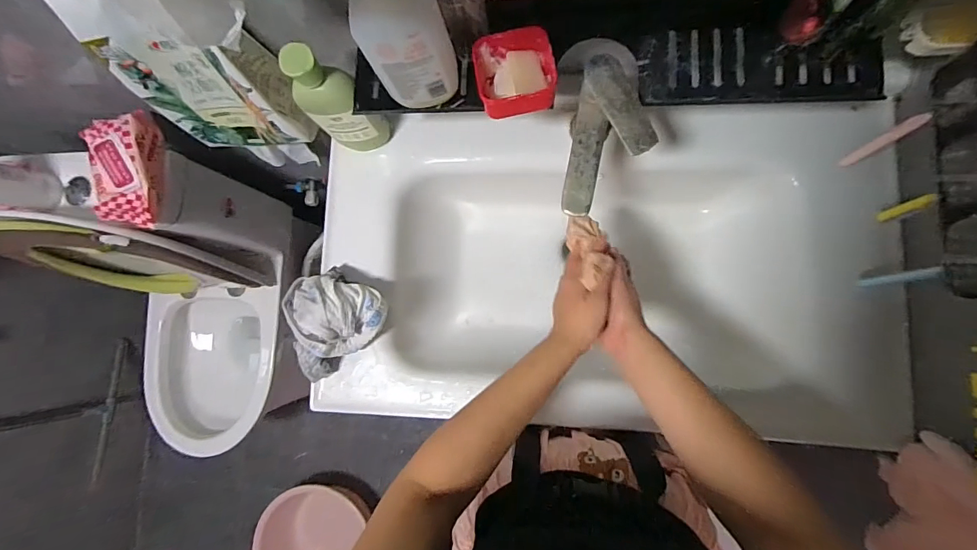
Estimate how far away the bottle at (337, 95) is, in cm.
58.6
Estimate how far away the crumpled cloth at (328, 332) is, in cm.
61.0
